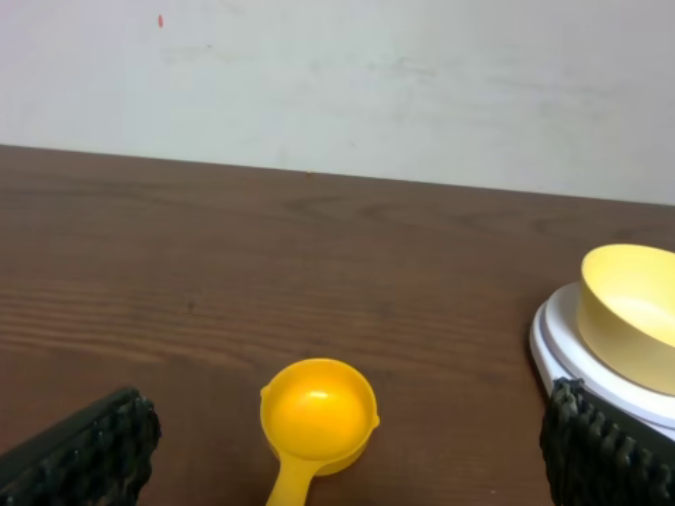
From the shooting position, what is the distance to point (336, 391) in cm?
28.3

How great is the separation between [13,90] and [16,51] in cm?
4.8

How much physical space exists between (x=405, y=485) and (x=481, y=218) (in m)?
0.36

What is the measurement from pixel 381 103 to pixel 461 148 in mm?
122

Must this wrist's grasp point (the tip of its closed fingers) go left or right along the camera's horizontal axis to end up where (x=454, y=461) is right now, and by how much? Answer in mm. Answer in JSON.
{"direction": "right", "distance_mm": 67}

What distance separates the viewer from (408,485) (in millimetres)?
254

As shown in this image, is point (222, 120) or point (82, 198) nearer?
point (82, 198)

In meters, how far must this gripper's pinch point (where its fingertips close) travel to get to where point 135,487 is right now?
0.05

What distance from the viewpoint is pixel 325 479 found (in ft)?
0.83

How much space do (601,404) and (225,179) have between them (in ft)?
1.78

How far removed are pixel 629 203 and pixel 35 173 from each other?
767 mm

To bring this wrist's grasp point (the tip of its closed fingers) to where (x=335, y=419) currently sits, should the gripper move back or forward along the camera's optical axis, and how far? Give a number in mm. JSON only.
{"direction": "forward", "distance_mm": 183}

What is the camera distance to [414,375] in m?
0.32

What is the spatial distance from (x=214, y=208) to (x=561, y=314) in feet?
1.19

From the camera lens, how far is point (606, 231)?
0.54 m

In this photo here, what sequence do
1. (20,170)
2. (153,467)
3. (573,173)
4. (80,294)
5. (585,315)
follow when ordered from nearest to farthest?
(153,467) → (585,315) → (80,294) → (20,170) → (573,173)

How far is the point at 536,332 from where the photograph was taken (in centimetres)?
34.0

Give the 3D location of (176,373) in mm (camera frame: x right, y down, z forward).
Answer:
(-108, 81, 311)

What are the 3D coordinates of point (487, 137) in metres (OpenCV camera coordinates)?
(0.194, -0.150, 0.583)

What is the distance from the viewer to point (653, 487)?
0.07 metres

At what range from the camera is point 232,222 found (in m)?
0.49

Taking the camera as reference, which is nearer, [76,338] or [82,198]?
[76,338]

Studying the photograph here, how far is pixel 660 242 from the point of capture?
528mm

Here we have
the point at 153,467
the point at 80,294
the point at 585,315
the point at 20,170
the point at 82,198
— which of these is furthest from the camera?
the point at 20,170

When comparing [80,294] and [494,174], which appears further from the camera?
[494,174]

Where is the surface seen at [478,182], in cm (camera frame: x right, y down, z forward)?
(19.2, -9.7, 61.5)

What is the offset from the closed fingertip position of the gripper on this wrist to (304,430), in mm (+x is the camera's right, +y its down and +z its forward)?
(-22, 72, 178)
